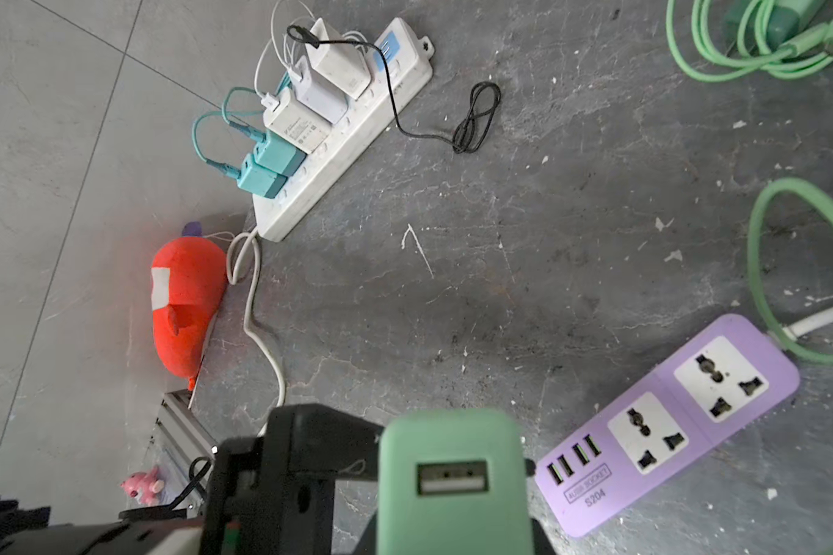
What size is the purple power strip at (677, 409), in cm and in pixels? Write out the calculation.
Actual span ~ 15.9 cm
Opposite edges: (546, 499), (774, 343)
Apparent span = sqrt((774 - 546)**2 + (499 - 343)**2) = 276 px
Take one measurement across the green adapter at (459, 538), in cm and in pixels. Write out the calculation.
Actual span ~ 2.5 cm
Opposite edges: (377, 538), (532, 538)
Apparent span = 532 - 377 = 155 px
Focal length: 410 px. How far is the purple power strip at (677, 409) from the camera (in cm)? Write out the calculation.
Depth = focal length * actual span / apparent span = 410 * 15.9 / 276 = 23.6 cm
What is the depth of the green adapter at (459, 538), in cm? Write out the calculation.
Depth = focal length * actual span / apparent span = 410 * 2.5 / 155 = 6.6 cm
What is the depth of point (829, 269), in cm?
23.4
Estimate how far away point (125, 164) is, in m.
0.578
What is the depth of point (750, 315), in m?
0.251
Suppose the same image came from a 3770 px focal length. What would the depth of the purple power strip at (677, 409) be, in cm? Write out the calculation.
Depth = focal length * actual span / apparent span = 3770 * 15.9 / 276 = 217.2 cm
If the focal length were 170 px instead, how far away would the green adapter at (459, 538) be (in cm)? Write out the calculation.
Depth = focal length * actual span / apparent span = 170 * 2.5 / 155 = 2.7 cm
